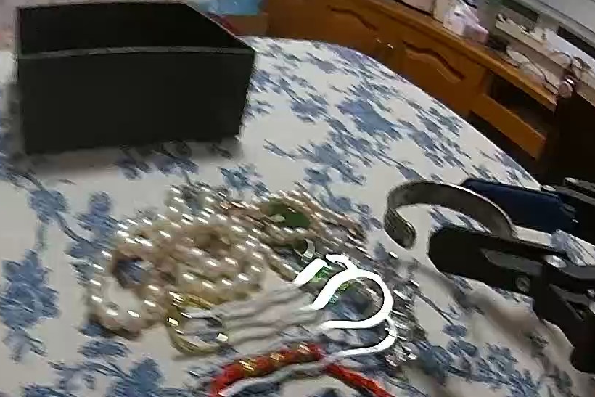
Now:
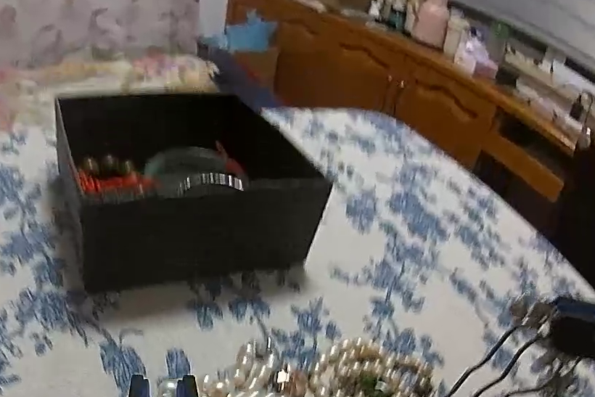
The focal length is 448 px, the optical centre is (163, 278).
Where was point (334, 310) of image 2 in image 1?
[265, 174]
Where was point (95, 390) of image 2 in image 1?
[18, 222]
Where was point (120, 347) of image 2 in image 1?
[48, 191]
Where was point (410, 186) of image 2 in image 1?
[365, 97]
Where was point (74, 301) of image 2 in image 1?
[13, 161]
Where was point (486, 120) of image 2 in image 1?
[474, 82]
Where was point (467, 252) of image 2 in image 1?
[421, 151]
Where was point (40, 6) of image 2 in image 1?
out of view
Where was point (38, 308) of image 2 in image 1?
out of view
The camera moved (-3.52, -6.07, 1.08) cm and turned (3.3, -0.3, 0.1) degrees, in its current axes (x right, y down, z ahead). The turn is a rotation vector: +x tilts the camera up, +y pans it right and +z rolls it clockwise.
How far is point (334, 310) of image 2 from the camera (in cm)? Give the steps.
In image 1: (265, 174)
Lens distortion: too large to triangulate
Depth by eye ~ 22.9 cm
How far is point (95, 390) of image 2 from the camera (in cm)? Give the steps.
In image 1: (18, 222)
Lens distortion: too large to triangulate
Depth by eye ~ 18.2 cm
